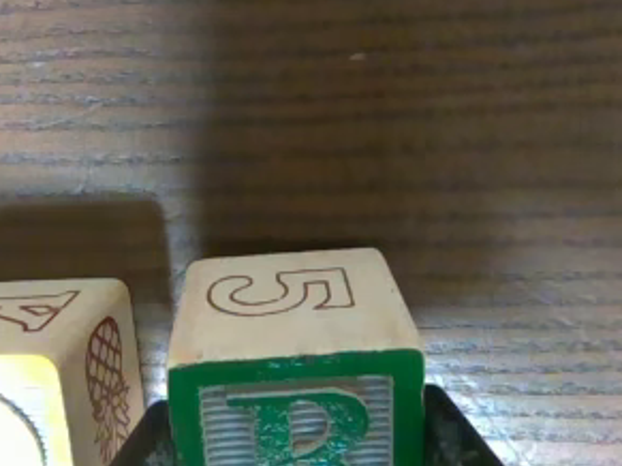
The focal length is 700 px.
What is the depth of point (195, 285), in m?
0.096
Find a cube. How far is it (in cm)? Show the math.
Position in the image: (296, 345)
Edges: (172, 407), (421, 388)
Span in the image = √((421 - 172)² + (407 - 388)²) = 250 px
Actual span ≈ 2.8 cm
Depth = focal length · actual span / span in the image = 700 · 2.8 / 250 = 7.8 cm
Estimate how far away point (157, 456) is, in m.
0.075
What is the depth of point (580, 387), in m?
0.111
